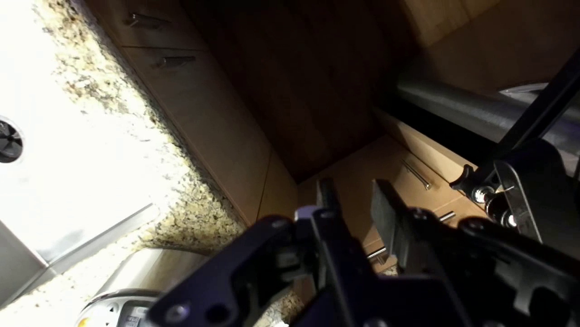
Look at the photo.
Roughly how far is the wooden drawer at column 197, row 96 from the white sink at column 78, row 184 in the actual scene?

0.302 metres

